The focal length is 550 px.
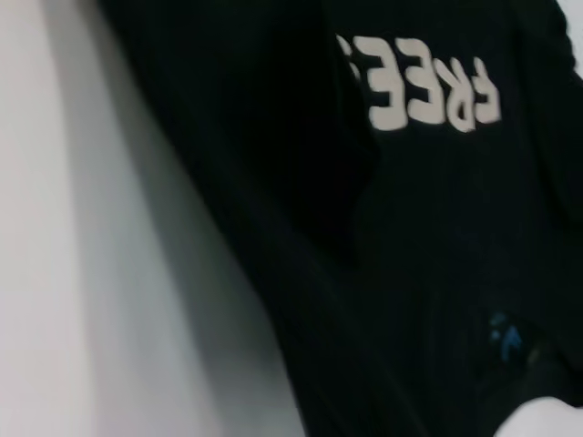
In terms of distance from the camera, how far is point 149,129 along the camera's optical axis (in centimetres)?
21.6

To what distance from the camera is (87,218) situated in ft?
0.627

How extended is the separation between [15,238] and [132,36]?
92 millimetres

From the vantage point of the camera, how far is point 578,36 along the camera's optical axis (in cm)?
58.8

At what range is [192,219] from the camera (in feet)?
0.724

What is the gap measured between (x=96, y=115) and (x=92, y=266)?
0.181ft

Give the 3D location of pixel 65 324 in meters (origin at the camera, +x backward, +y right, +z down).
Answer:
(-0.179, -0.070, 0.033)

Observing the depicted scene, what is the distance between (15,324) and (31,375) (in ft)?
0.053

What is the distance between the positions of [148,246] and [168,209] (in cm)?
1.7

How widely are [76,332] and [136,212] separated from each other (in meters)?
0.047

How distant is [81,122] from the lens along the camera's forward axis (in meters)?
0.197

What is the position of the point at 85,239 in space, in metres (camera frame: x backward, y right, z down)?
(-0.189, -0.068, 0.006)

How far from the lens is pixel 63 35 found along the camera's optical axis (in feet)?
0.654

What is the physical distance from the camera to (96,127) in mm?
200

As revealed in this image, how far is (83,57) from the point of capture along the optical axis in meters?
0.203

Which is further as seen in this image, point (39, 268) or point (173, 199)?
point (173, 199)

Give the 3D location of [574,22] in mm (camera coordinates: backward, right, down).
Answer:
(-591, 306, -212)

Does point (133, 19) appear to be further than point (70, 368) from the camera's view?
Yes

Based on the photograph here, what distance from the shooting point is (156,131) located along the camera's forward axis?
0.218 m

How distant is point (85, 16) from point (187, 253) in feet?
0.313
